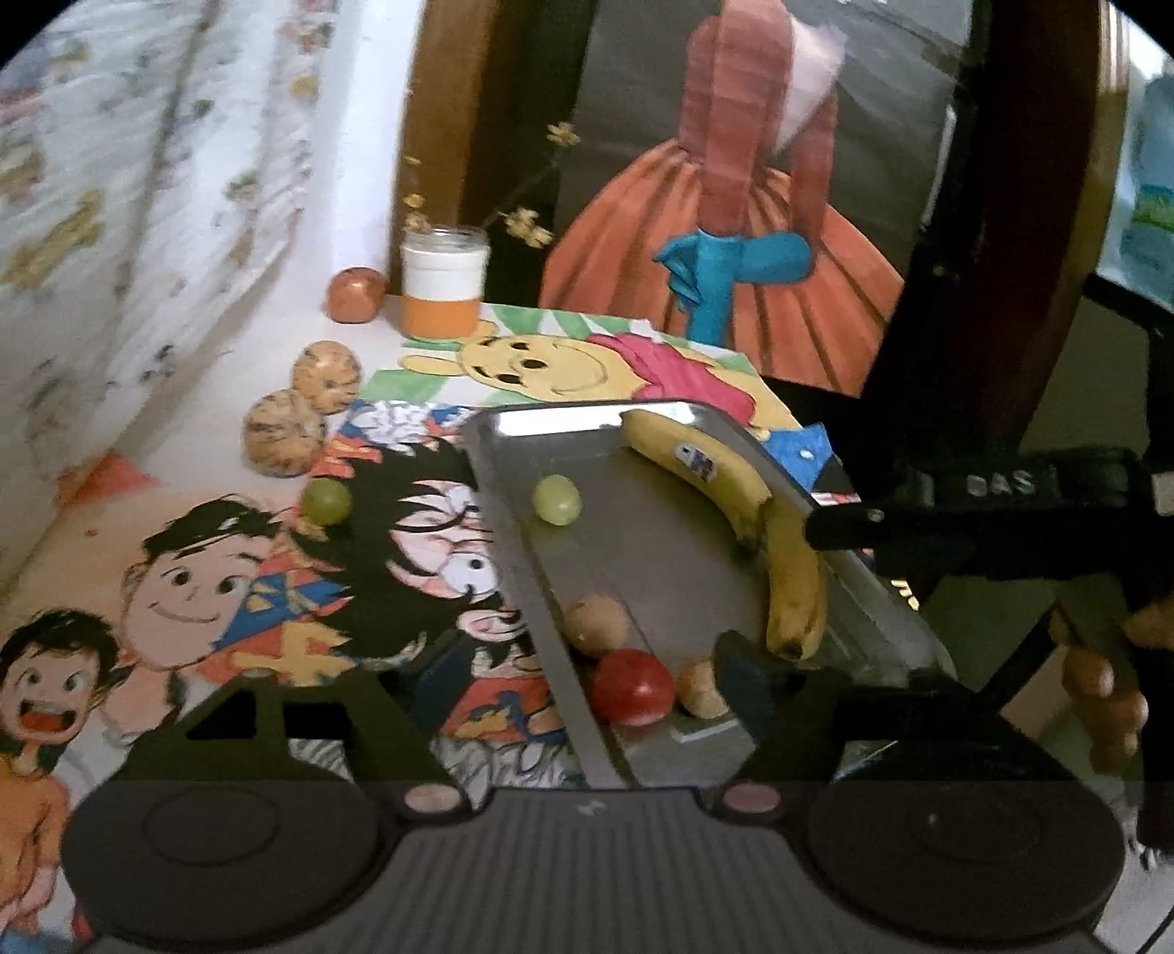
(1) If this photo were converted to a disparity image with closer points shown lighter, which would be darker, the reddish apple or the green grape at (556, 498)?
Solution: the green grape
(2) If y counts upward from the bottom of the image, does max(y of the green grape at (556, 498), y of the reddish apple) equal the y of the green grape at (556, 498)?
Solution: yes
(3) If the reddish apple and the green grape at (556, 498) swapped places, would the reddish apple end up farther from the camera than it is now?
Solution: yes
